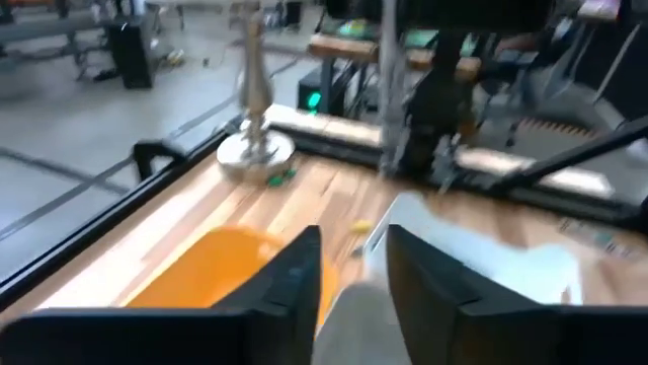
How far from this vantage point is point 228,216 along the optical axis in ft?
1.545

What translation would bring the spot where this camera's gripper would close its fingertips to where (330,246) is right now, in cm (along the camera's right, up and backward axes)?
(-0.4, -6.3, -32.8)

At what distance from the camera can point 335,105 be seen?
6.746 feet

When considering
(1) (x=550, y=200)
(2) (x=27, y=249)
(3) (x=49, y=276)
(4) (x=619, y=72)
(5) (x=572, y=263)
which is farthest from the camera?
(4) (x=619, y=72)

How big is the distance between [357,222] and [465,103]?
0.813 feet

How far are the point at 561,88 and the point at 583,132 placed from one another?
0.604m

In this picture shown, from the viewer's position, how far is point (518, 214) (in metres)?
0.529

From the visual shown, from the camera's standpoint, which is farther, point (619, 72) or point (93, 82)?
point (93, 82)

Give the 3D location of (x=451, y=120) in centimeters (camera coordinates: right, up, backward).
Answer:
(19.6, 10.2, -51.3)

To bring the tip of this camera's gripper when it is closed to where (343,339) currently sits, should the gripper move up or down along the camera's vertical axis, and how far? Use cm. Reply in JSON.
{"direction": "down", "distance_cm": 13.3}

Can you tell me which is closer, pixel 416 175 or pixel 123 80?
pixel 416 175

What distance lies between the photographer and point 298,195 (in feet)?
1.725

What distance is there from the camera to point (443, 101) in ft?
1.651

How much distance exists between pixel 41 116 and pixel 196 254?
3181mm

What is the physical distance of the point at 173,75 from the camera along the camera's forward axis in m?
3.591

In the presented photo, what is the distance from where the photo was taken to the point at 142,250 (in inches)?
15.93

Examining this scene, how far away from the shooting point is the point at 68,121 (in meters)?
2.561

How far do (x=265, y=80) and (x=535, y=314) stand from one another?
505 millimetres

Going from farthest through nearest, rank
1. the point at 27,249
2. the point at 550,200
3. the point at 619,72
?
the point at 619,72, the point at 27,249, the point at 550,200

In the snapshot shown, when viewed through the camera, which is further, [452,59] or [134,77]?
[134,77]

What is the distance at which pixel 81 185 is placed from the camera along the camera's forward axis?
6.285 ft

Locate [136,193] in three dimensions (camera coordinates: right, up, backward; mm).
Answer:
(-278, -12, -478)

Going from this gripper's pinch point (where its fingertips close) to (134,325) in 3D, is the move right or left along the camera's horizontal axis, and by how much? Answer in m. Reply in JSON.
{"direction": "left", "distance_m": 0.031}

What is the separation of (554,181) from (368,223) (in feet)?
1.226

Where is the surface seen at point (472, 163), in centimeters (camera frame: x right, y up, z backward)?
(27.9, 4.1, -62.3)

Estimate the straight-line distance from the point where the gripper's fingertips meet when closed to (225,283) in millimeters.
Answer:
295

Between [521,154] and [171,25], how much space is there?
5.310 metres
